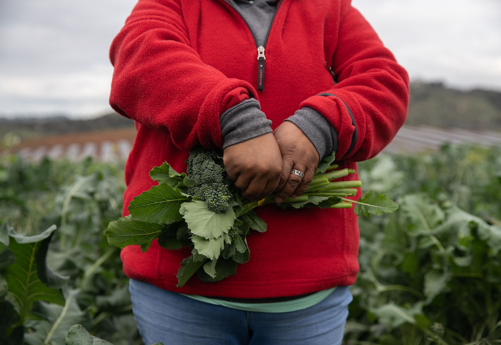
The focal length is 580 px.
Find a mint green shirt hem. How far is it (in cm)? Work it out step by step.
Position in the image: (269, 305)
Edge pixels: (182, 294), (328, 296)
Apparent size = sqrt((328 - 182)^2 + (296 - 294)^2) = 146 px
Actual size ≈ 22.0 cm
Distance = focal length * actual size / apparent size = 580 * 22.0 / 146 = 87.4 cm
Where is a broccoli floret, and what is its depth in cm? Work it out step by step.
Position in the image: (209, 179)
Edge pixels: (195, 148), (222, 211)
Apparent size = sqrt((222 - 195)^2 + (211 - 148)^2) = 69 px
Actual size ≈ 9.6 cm
Distance = focal length * actual size / apparent size = 580 * 9.6 / 69 = 80.7 cm
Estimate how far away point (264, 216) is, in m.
0.877
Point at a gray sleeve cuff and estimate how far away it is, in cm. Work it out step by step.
Position in the image: (316, 130)
Edge pixels: (298, 110), (334, 150)
Apparent size = sqrt((334 - 298)^2 + (150 - 110)^2) = 54 px
Actual size ≈ 7.8 cm
Distance = focal length * actual size / apparent size = 580 * 7.8 / 54 = 83.8 cm
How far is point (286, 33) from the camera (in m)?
0.933
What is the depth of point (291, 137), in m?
0.824
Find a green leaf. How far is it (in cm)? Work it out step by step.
Position in the image: (28, 274)
Edge pixels: (24, 236), (32, 318)
Apparent size = sqrt((32 - 24)^2 + (318 - 236)^2) = 82 px
Actual size ≈ 15.9 cm
Distance = focal length * actual size / apparent size = 580 * 15.9 / 82 = 112.5 cm
